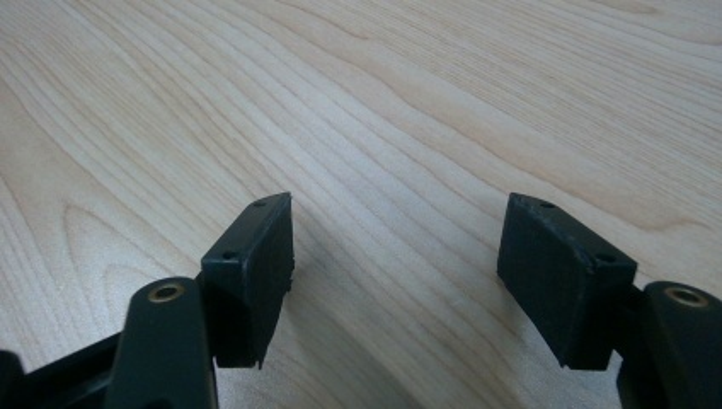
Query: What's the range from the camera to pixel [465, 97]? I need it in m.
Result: 0.142
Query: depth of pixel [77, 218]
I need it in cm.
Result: 12.3
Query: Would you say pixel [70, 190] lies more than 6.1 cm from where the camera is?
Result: yes
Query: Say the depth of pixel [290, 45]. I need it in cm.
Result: 16.3
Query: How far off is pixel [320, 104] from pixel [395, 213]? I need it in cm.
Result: 5.5
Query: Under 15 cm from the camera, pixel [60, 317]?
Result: yes
